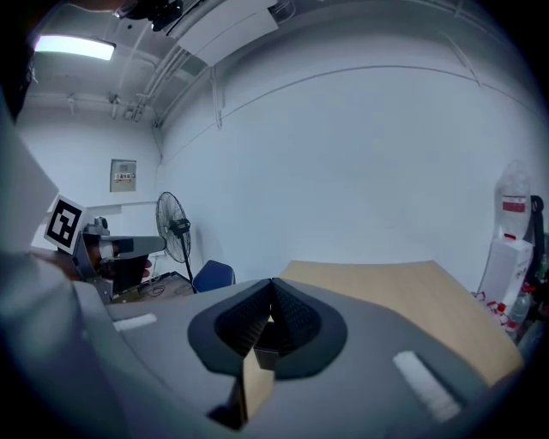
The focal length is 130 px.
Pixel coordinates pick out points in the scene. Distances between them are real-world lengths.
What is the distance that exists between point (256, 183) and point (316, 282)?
0.82m

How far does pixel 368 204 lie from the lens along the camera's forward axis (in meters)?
0.67

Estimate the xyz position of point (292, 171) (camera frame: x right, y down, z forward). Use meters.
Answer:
(0.148, -0.310, 0.867)

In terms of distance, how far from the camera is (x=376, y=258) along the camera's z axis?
66.8cm

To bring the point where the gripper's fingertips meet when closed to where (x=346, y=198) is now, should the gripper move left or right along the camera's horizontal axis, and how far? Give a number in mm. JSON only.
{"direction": "right", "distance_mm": 465}

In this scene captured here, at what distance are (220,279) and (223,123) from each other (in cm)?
143.7

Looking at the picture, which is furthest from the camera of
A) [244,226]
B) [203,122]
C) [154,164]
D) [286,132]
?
[154,164]

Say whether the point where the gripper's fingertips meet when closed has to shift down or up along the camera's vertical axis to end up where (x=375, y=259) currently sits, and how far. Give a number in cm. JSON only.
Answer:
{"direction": "down", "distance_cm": 22.0}

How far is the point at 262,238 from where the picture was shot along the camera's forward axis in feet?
3.44

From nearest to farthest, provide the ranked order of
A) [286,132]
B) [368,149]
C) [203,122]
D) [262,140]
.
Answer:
[368,149], [286,132], [262,140], [203,122]

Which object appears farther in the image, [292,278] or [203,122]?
[203,122]

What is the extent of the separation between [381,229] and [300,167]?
650 mm

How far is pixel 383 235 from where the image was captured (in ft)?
2.10

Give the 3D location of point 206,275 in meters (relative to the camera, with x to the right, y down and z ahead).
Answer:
(-0.481, 0.438, 0.847)

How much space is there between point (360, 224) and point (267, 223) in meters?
0.66

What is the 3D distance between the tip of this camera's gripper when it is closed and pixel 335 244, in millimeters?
814

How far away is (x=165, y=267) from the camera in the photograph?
6.878 feet

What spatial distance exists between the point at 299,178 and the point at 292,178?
49 mm

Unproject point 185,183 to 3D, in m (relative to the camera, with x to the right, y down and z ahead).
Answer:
(-1.156, -0.438, 1.532)

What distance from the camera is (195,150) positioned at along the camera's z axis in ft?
4.54

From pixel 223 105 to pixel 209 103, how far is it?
1.052 feet

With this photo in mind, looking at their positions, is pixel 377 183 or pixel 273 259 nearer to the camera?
pixel 377 183

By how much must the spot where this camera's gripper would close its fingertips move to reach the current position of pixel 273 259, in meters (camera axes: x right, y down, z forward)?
(0.020, 0.299, 0.920)

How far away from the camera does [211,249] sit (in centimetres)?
140.2

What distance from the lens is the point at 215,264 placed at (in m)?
0.87

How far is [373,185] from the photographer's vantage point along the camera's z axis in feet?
2.10

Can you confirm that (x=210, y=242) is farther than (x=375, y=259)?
Yes
